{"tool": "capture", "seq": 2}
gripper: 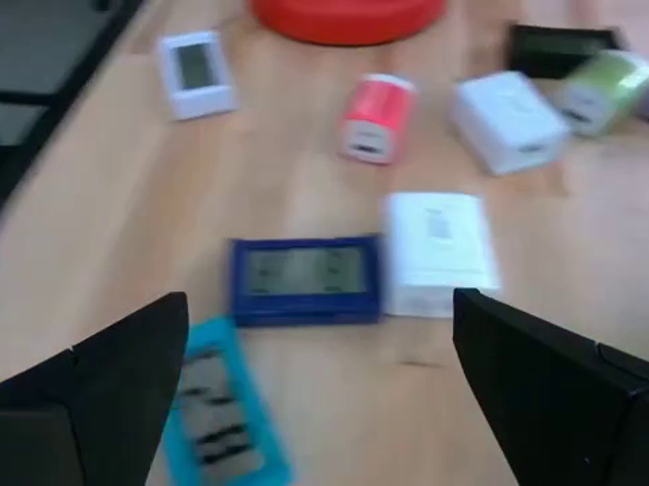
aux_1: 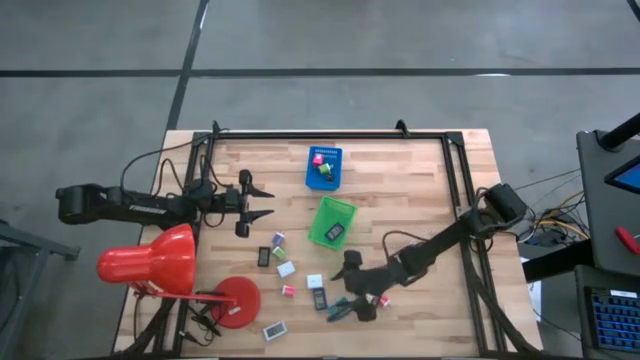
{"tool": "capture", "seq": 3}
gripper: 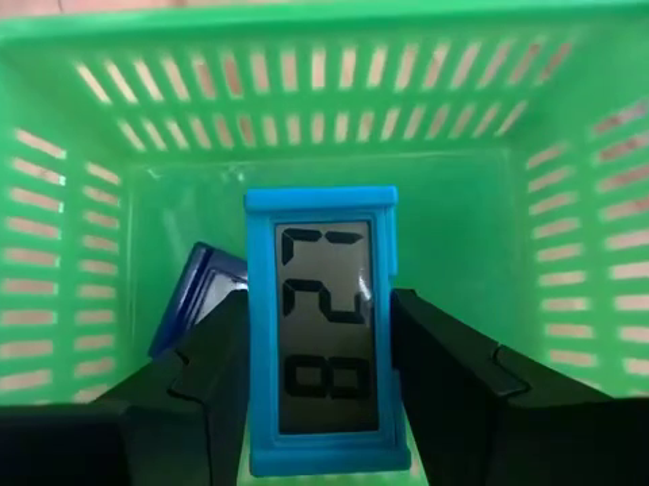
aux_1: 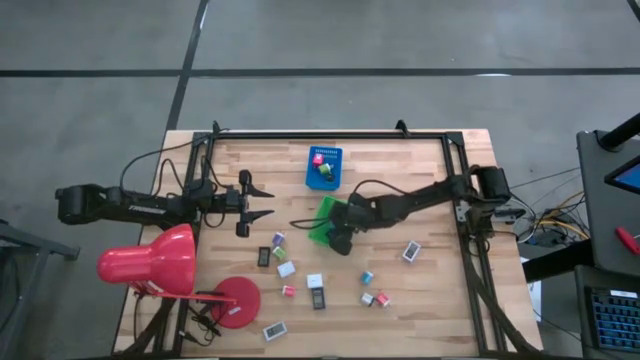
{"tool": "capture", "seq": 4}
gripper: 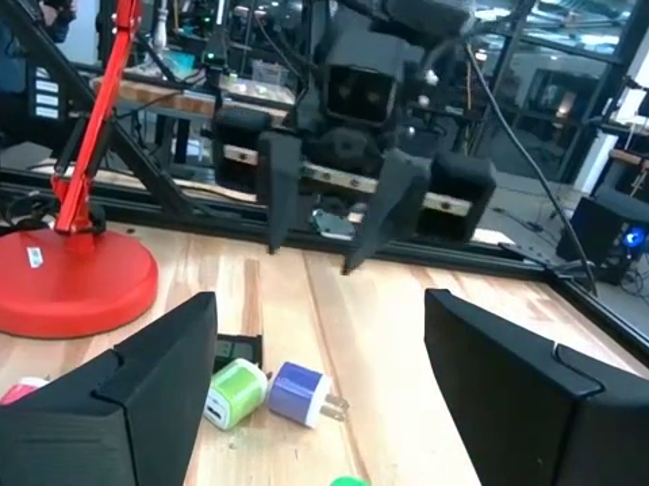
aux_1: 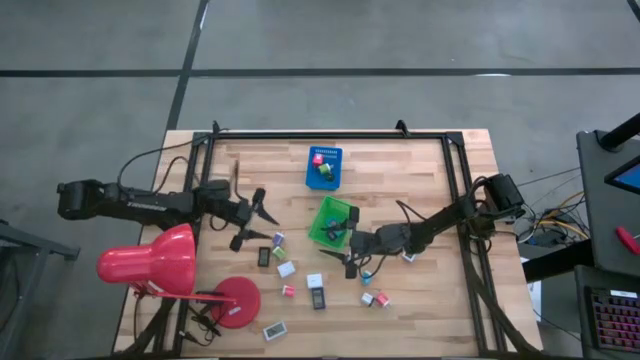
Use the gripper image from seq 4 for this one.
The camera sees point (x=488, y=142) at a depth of 500 cm.
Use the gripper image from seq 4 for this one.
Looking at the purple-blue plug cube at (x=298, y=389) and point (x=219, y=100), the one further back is point (x=219, y=100).
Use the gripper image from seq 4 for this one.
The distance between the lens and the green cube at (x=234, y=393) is 27 cm.
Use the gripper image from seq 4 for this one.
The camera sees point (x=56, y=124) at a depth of 145 cm.
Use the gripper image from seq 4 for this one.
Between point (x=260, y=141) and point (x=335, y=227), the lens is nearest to point (x=260, y=141).
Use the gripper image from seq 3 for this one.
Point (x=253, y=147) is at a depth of 14 cm.
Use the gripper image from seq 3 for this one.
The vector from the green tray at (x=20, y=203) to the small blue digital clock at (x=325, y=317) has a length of 7 cm.
